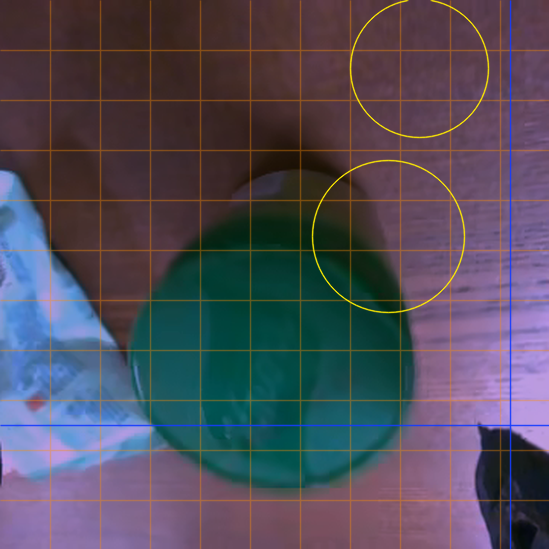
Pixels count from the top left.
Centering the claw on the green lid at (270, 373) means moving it 0.9 cm to the right and 0.8 cm up.
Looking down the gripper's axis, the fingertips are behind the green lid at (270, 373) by 1.5 cm.
